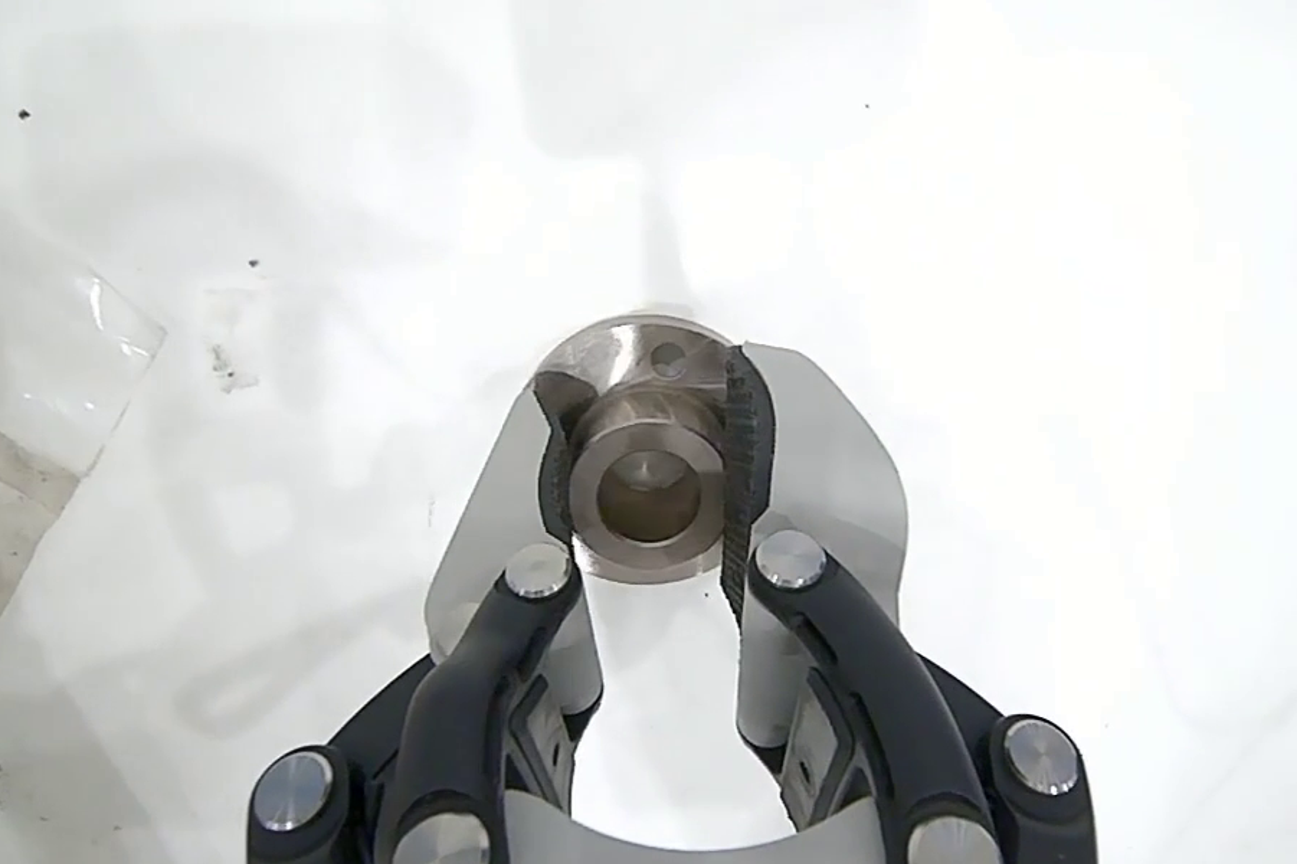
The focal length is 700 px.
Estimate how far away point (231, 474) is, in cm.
13.4
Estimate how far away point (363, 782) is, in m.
0.073
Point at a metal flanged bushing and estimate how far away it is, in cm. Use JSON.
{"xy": [635, 390], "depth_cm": 12.6}
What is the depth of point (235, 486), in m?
0.134
